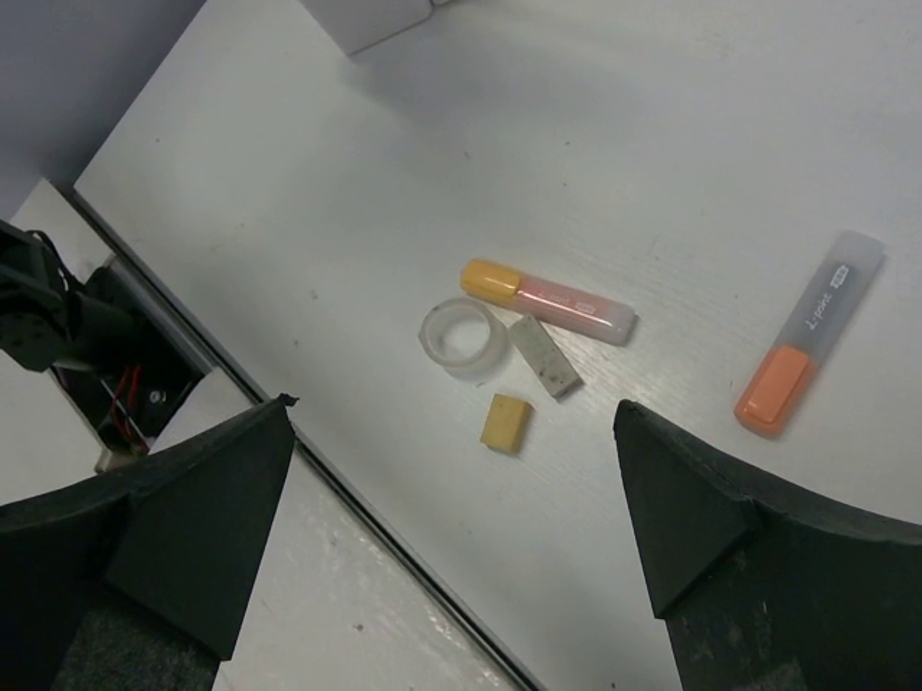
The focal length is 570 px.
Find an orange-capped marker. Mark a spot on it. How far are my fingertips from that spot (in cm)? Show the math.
Where the fingertips would meet: pixel (451, 414), depth ≈ 14.9 cm
Orange-capped marker: pixel (821, 315), depth ≈ 29.0 cm
Ahead = object depth - fingertip depth = 29.0 - 14.9 = 14.1 cm
Right of the fingertips ≈ 18.6 cm
Down from the fingertips ≈ -3.2 cm
Straight-line distance = sqrt(ahead^2 + right^2 + down^2) = sqrt(14.1^2 + 18.6^2 + (-3.2)^2) = 23.6 cm
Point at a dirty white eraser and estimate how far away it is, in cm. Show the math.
Location: (545, 359)
Edge pixels: (518, 321), (569, 391)
Size in pixels = sqrt((569 - 518)^2 + (391 - 321)^2) = 87 px
Physical size ≈ 5.6 cm
Distance from the camera = focal length * physical size / size in pixels = 570 * 5.6 / 87 = 36.7 cm
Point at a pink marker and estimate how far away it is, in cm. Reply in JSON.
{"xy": [591, 315], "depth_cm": 34.0}
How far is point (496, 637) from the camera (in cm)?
32.3
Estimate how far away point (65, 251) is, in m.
0.590
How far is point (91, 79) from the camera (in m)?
0.625
